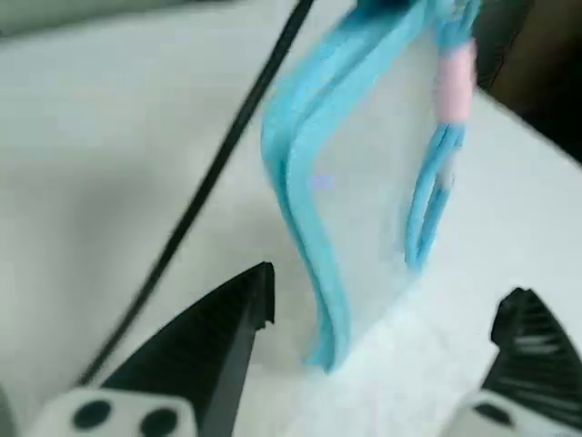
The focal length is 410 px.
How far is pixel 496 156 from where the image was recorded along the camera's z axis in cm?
43.7

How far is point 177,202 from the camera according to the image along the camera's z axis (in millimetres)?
358

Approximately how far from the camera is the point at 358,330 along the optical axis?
0.993 ft

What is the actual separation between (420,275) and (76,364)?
10.15 inches

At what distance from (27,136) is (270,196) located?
235 millimetres

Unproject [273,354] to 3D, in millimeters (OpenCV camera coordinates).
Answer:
(-19, 94, 285)

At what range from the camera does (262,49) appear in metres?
0.524

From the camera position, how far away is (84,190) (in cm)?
35.4

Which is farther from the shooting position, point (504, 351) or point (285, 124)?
point (285, 124)

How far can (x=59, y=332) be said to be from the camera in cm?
28.0

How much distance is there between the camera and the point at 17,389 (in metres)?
0.256

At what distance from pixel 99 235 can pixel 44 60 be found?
0.264m

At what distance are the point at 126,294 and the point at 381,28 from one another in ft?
0.830

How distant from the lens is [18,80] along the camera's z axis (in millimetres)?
433

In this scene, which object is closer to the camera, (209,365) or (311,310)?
(209,365)

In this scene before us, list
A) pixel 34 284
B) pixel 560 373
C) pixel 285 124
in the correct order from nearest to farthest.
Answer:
pixel 560 373 < pixel 285 124 < pixel 34 284

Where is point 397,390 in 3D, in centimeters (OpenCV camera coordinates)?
(6.6, 11.6, 27.8)

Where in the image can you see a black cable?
[205,188]
